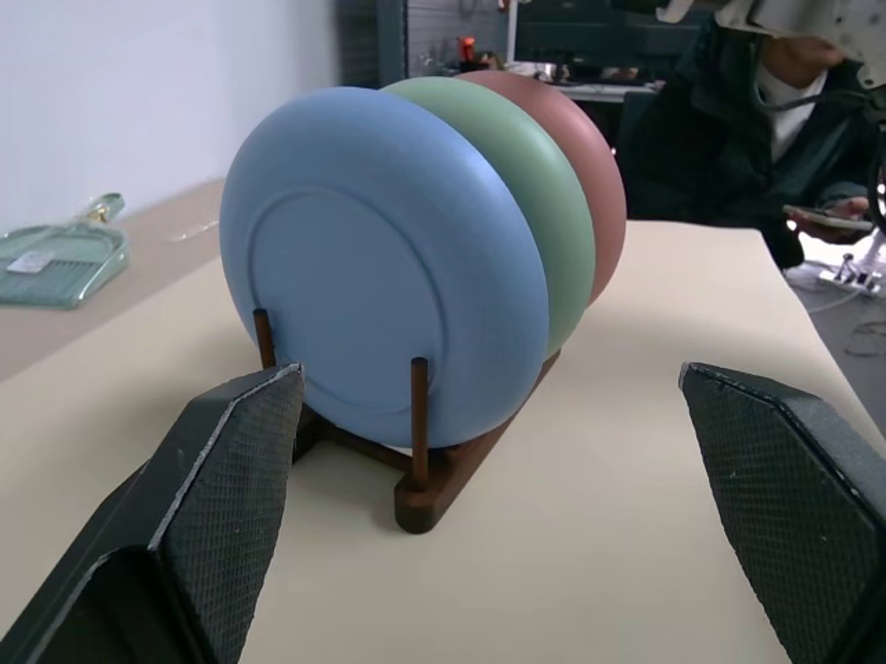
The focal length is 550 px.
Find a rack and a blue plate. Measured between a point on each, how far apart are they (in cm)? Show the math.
Rack: pixel (438, 473), depth: about 28.6 cm
Blue plate: pixel (380, 241), depth: about 22.3 cm
Gap in the image plane: about 11.4 cm
Depth gap = 28.6 - 22.3 = 6.3 cm
Straight-line distance = sqrt(gap in the image plane^2 + depth gap^2) = sqrt(11.4^2 + 6.3^2) = 13.0 cm
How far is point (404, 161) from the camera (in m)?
0.208
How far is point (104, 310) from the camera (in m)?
0.475
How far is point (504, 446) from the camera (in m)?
0.327
